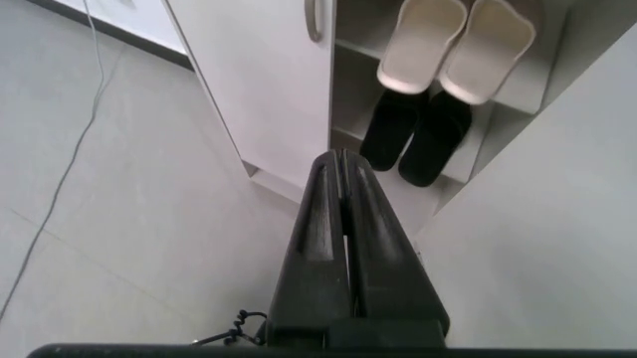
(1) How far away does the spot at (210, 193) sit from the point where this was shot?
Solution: 43.5 in
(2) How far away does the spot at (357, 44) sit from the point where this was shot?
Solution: 19.7 in
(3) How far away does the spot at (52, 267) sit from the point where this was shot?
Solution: 41.5 in
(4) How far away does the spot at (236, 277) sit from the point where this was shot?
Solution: 39.4 in
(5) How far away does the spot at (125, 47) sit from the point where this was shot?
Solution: 53.3 in
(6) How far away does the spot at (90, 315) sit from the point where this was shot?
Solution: 39.1 in
